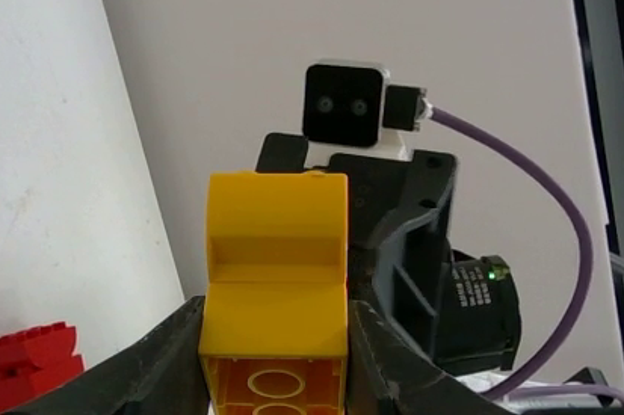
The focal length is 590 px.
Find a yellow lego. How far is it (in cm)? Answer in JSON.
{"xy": [274, 319], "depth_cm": 13.1}
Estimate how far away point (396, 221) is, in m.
0.222
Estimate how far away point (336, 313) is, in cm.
13.2
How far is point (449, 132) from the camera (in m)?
0.729
